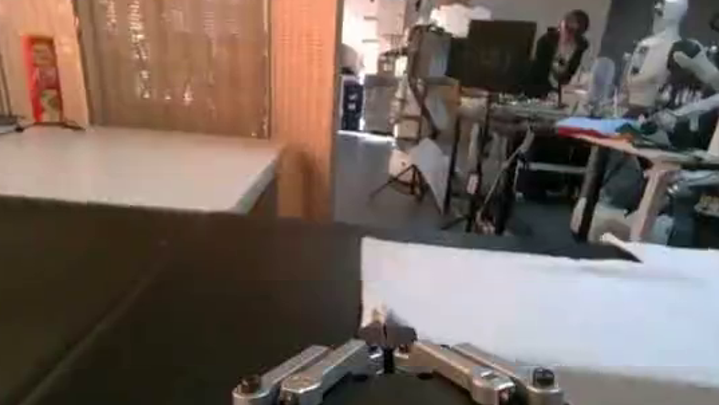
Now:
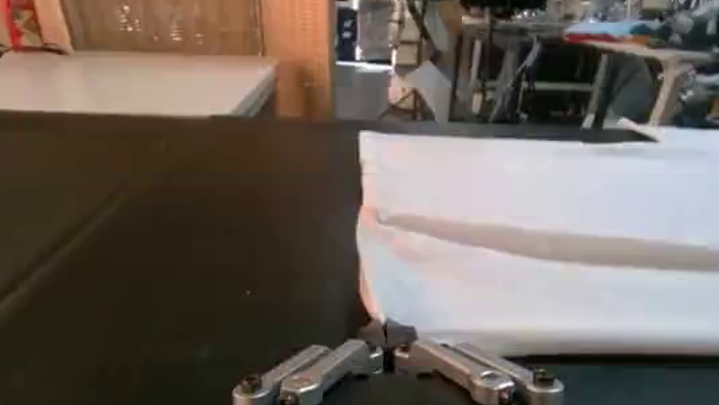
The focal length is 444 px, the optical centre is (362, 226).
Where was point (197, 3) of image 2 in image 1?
[211, 80]
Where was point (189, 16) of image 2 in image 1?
[202, 94]
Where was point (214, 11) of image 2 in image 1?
[226, 92]
